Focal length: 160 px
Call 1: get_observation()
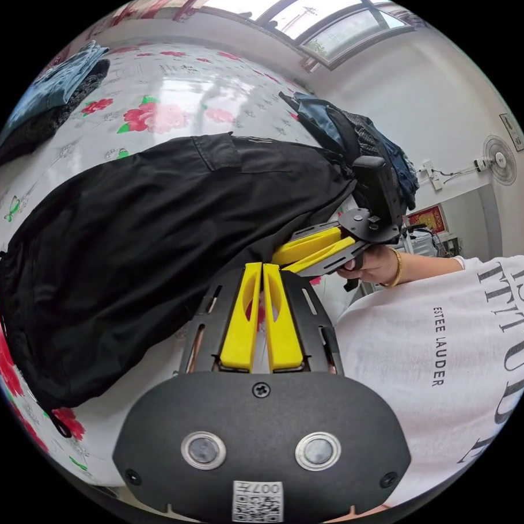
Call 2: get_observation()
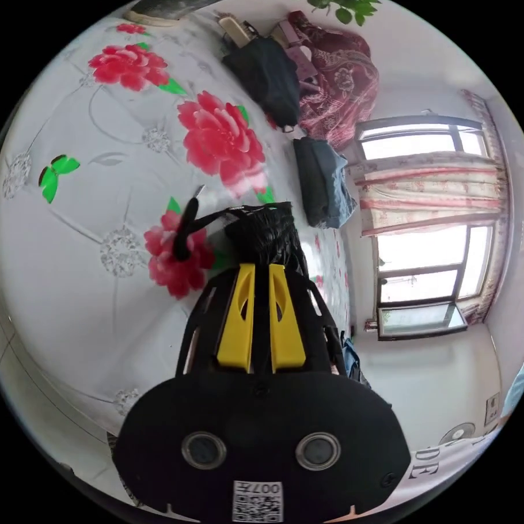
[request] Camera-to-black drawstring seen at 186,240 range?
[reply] Approximately 146 mm
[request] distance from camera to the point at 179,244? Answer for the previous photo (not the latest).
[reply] Approximately 189 mm
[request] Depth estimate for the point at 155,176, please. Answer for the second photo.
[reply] Approximately 125 mm
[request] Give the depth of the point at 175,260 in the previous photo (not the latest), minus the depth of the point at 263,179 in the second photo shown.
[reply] -118 mm
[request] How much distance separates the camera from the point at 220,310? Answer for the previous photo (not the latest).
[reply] Approximately 82 mm
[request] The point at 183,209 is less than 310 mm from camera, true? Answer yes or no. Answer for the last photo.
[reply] Yes
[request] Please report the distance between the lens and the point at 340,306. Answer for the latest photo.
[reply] Approximately 1119 mm
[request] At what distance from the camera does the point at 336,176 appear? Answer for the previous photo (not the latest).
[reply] Approximately 520 mm
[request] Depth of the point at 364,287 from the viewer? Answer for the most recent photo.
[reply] Approximately 1978 mm
